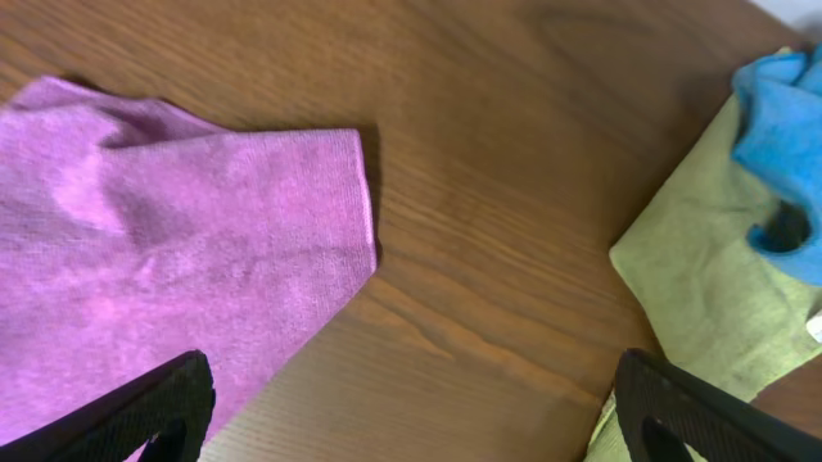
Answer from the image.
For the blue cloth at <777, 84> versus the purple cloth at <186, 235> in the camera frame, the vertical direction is up.
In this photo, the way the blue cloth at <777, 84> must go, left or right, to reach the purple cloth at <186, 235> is left.
